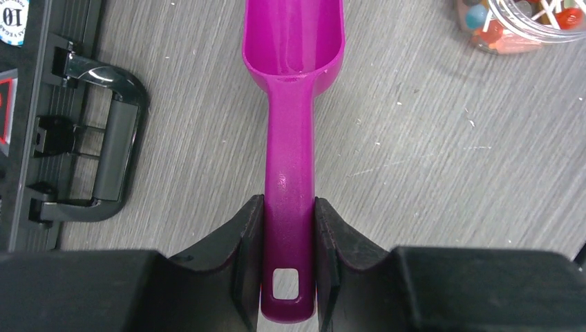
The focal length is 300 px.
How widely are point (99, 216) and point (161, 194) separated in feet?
0.179

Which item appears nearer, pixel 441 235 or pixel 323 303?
pixel 323 303

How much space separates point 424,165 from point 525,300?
221 millimetres

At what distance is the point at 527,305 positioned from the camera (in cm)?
3.1

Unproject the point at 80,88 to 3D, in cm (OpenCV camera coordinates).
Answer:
(-17.2, -6.4, 23.9)

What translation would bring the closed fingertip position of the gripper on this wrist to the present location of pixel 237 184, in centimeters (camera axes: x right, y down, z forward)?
(-4.6, -0.4, 11.3)

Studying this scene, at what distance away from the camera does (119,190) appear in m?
0.262

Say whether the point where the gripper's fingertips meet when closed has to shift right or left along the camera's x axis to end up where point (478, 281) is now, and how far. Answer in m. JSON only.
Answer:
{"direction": "right", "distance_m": 0.023}

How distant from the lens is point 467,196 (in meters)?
0.235

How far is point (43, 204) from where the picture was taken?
24.3 centimetres

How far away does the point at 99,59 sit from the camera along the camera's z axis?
26.2 cm

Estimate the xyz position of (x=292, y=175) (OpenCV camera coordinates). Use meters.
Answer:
(0.000, 0.003, 0.135)

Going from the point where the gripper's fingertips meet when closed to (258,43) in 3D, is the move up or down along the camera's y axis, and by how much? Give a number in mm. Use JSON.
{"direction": "up", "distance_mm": 95}

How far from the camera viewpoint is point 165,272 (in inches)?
1.61

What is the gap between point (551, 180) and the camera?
8.81 inches

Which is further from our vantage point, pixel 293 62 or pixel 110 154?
pixel 110 154

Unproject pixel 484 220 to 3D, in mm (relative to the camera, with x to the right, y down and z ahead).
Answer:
(152, 42, 236)

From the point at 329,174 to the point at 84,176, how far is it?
21.6 centimetres

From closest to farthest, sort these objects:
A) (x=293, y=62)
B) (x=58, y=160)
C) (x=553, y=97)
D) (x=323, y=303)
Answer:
(x=323, y=303), (x=293, y=62), (x=553, y=97), (x=58, y=160)

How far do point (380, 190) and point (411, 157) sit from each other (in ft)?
0.118

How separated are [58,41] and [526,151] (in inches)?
13.96

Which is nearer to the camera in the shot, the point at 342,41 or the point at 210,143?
the point at 342,41

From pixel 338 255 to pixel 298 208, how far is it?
54mm

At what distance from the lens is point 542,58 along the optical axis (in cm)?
21.2

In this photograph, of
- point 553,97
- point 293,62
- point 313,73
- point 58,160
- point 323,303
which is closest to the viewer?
point 323,303

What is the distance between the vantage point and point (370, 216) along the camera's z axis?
0.818 feet

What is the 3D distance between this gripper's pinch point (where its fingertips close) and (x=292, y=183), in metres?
0.019
